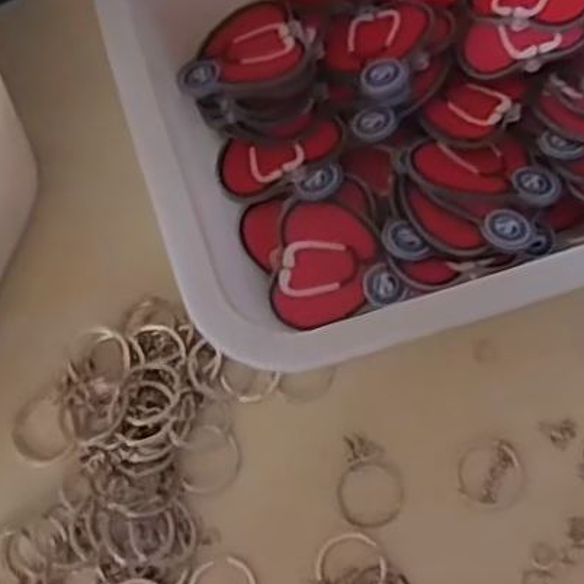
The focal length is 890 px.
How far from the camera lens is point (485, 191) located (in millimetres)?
326

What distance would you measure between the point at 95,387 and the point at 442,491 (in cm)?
13.3

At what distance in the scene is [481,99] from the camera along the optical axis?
13.66 inches

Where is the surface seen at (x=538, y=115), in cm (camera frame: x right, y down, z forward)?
(9.7, -6.9, 34.2)

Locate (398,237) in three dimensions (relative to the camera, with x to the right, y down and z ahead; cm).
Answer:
(3.9, -2.0, 32.1)

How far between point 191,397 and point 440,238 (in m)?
0.107

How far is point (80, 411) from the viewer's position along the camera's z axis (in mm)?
332

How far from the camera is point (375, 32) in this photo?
0.359 metres

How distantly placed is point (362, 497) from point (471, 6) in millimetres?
201

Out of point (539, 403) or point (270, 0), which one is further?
point (270, 0)

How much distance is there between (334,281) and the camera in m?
0.329

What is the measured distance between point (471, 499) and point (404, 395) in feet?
0.144

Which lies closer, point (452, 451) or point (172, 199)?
point (172, 199)

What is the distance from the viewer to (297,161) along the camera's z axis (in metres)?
0.341

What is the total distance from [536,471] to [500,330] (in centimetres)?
5.4

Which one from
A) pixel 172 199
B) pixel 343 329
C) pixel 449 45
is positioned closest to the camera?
pixel 172 199

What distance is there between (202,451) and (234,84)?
5.57 inches

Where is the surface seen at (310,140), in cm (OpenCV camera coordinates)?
(0.7, -5.9, 34.4)

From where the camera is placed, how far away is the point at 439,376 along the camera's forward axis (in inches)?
13.05

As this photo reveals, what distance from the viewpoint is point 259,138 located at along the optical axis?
1.149 ft

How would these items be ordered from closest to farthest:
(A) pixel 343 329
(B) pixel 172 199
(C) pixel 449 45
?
(B) pixel 172 199, (A) pixel 343 329, (C) pixel 449 45

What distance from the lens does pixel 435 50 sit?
0.350 m
